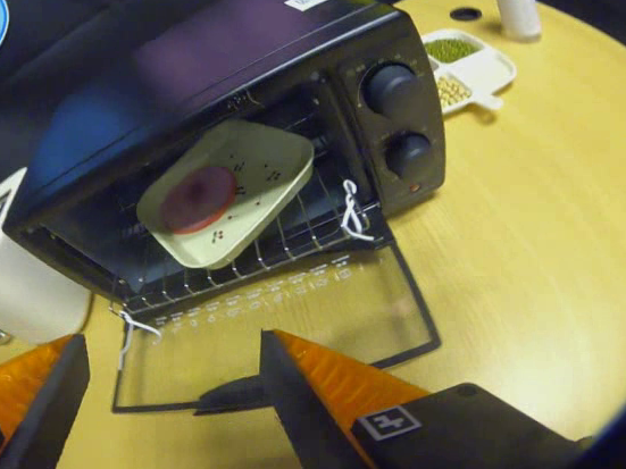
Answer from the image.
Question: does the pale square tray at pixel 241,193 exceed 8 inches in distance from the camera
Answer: Yes.

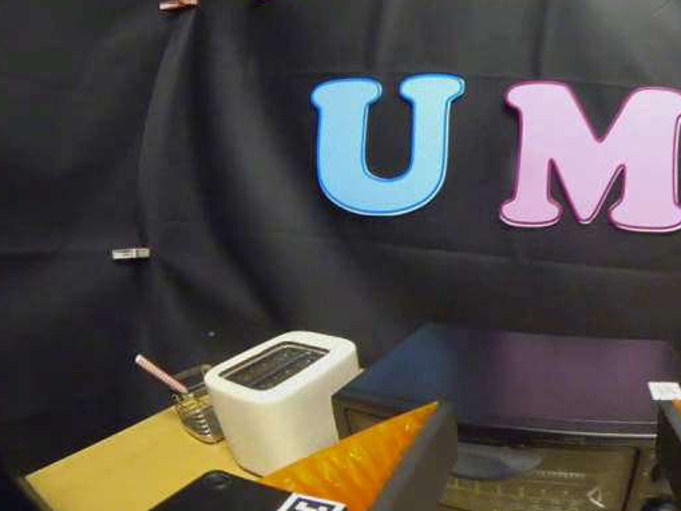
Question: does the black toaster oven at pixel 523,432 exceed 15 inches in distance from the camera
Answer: No.

